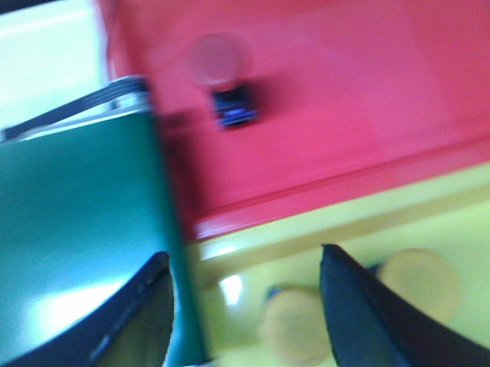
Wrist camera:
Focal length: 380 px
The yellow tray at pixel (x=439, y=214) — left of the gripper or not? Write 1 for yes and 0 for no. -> 0
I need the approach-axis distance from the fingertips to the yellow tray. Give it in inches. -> 5.9
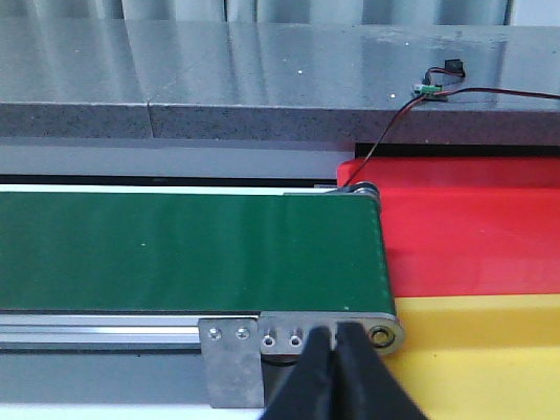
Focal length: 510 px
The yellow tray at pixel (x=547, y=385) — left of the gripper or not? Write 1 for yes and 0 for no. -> 0
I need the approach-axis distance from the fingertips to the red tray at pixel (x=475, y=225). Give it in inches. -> 15.3
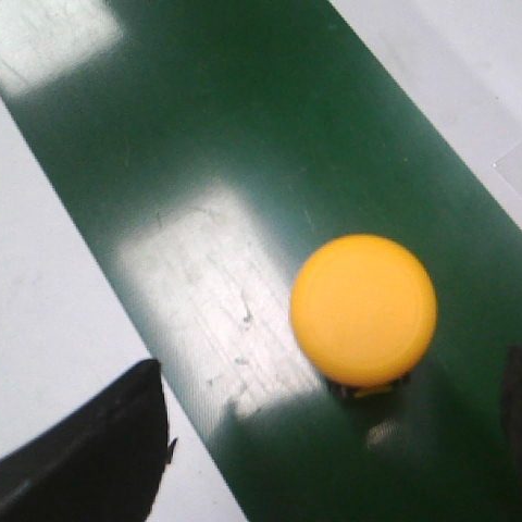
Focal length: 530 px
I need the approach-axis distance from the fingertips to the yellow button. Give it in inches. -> 0.8
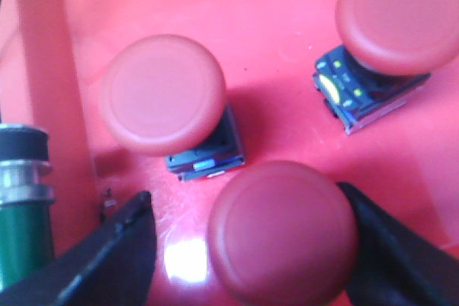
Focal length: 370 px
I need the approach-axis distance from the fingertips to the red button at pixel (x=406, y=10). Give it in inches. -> 0.6
